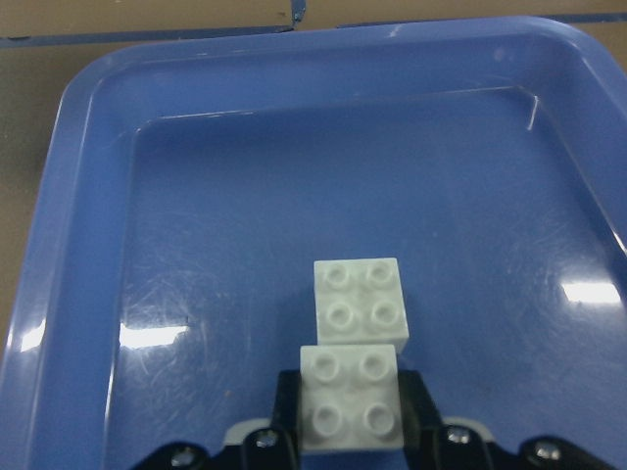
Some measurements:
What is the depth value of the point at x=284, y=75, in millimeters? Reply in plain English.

Roughly 236 millimeters from the viewpoint.

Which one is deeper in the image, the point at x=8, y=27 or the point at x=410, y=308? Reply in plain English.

That would be the point at x=8, y=27.

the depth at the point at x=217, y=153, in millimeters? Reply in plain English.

Roughly 230 millimeters.

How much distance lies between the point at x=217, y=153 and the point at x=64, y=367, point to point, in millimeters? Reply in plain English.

Straight line: 120 millimeters.

